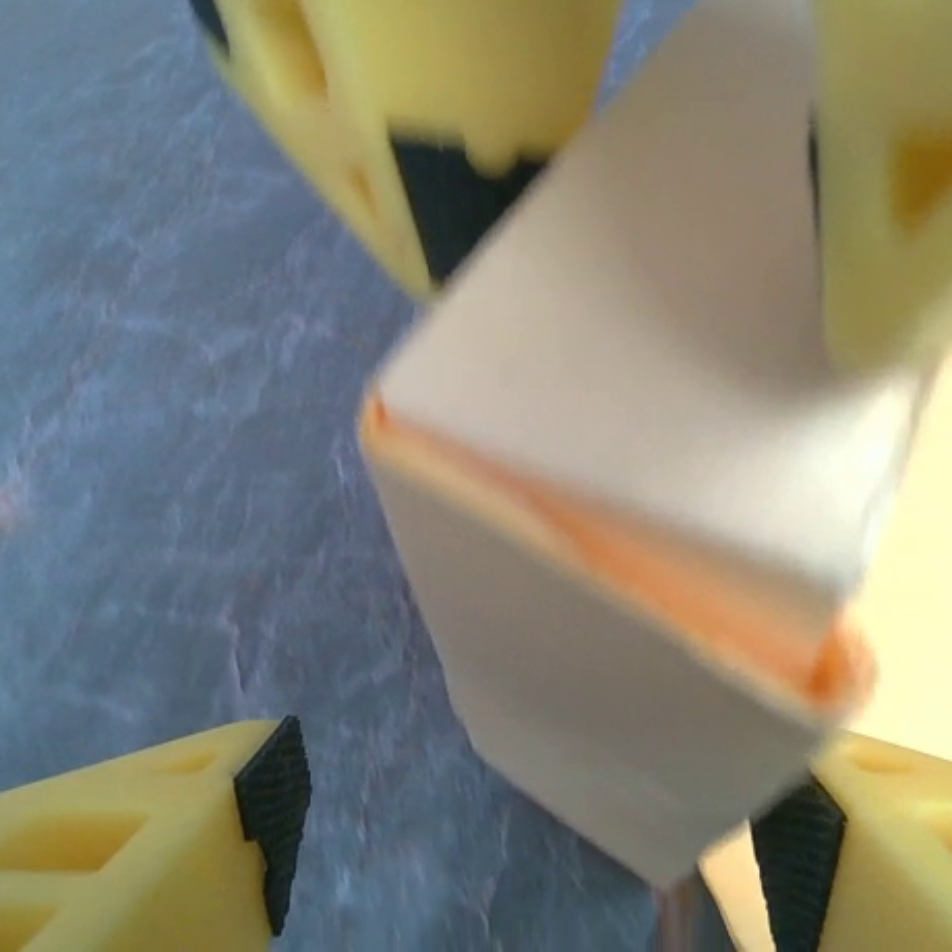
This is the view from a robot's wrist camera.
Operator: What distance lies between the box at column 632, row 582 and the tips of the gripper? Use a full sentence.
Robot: The gap between the jaw tips and the box at column 632, row 582 is about 1.8 in.
